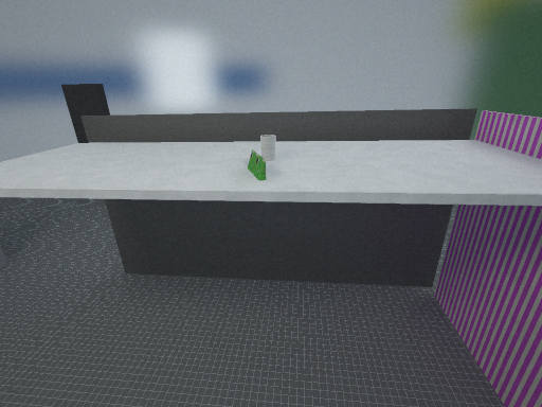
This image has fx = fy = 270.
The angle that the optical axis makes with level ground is 23°.
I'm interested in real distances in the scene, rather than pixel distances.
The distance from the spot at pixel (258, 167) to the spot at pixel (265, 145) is 19.0 cm.
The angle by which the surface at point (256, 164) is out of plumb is 19°.
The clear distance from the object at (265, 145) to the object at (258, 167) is 8.9 cm.
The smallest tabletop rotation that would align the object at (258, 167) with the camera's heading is 17°.
